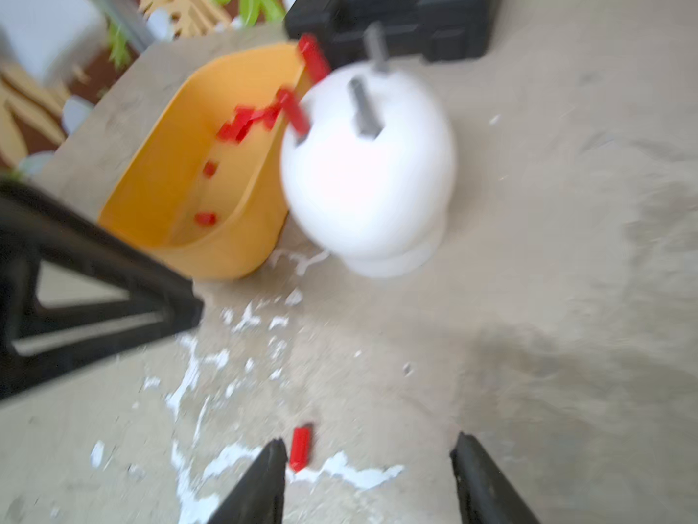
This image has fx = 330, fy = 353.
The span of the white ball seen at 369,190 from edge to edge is 104 mm.
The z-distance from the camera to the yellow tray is 349 mm.
